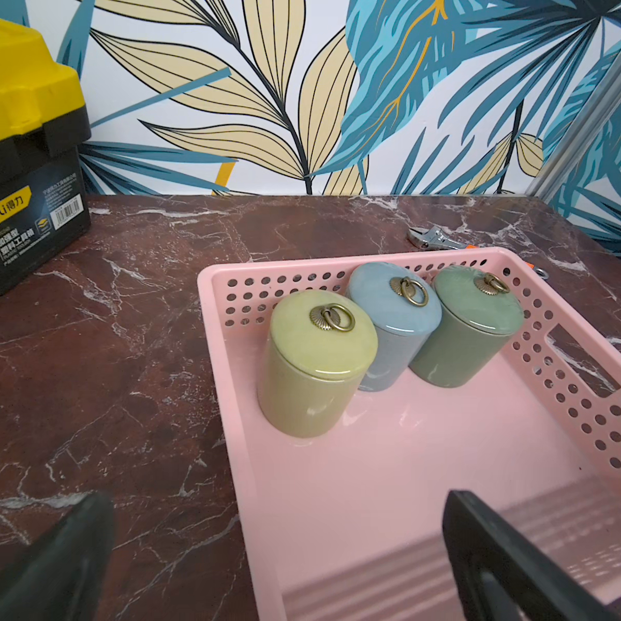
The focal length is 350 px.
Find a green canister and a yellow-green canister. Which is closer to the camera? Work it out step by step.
Green canister: pixel (483, 311), depth ~ 29.2 cm
Yellow-green canister: pixel (321, 345), depth ~ 23.3 cm
Compare the depths: 23.3 < 29.2
Closer to the camera: yellow-green canister
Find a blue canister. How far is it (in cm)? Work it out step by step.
Location: (397, 298)
Edge pixels: (388, 263), (403, 369)
Span in the image = sqrt((403 - 388)**2 + (369 - 263)**2) = 107 px
Physical span ~ 8.7 cm
Distance = focal length * physical span / span in the image = 350 * 8.7 / 107 = 28.5 cm
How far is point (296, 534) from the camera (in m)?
0.240
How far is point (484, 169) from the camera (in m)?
0.683
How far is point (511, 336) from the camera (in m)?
0.295
